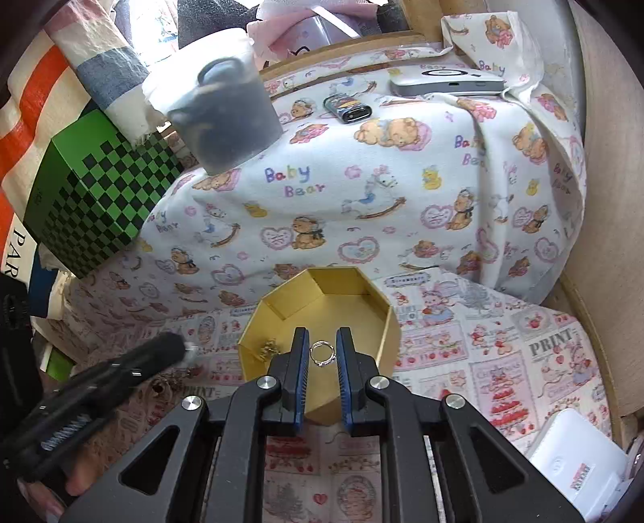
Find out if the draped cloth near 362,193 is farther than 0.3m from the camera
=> nope
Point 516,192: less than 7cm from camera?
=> nope
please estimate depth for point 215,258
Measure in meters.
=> approximately 0.221m
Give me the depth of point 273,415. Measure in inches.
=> approximately 2.7in
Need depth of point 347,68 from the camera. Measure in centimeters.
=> approximately 18.0cm
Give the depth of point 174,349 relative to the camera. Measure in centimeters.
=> approximately 12.5cm
